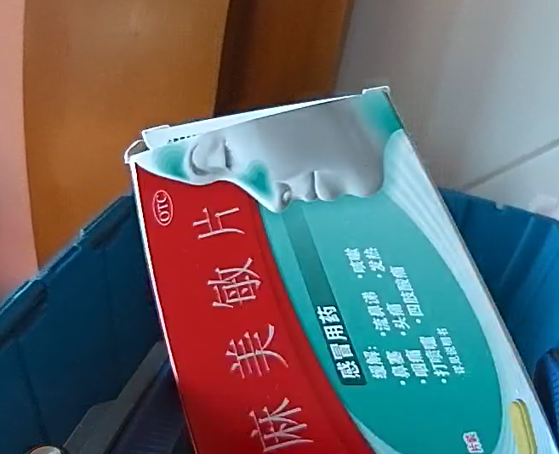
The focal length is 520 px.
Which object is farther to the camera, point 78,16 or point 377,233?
point 78,16

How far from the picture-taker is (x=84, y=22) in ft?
1.95

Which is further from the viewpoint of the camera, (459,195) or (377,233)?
(459,195)

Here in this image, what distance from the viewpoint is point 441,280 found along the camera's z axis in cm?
10.6

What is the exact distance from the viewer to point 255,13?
58.2 centimetres

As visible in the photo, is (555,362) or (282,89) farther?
(282,89)

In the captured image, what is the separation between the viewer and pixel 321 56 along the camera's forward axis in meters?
0.58

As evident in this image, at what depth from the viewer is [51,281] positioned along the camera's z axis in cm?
30.5

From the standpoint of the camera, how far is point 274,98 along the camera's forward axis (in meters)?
0.63

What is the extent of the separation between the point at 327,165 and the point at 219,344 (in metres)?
0.05

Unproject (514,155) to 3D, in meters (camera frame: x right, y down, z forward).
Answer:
(0.326, -0.100, 0.674)

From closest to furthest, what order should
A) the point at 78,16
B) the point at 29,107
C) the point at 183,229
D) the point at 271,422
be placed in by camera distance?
1. the point at 271,422
2. the point at 183,229
3. the point at 78,16
4. the point at 29,107

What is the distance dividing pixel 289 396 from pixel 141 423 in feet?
0.10

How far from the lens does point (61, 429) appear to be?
0.32m

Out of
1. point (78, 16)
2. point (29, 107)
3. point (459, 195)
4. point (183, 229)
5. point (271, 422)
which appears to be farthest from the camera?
point (29, 107)

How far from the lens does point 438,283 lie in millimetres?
106

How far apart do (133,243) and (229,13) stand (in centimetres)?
29.1

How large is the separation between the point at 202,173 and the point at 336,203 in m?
0.03

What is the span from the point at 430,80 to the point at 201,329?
63.5 centimetres

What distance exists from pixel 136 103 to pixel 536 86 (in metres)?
0.52

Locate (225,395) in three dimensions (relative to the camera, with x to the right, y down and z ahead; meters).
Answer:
(-0.011, 0.033, 0.099)

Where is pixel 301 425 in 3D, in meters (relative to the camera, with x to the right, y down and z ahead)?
(0.003, 0.038, 0.094)

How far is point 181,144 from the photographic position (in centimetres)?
13.0
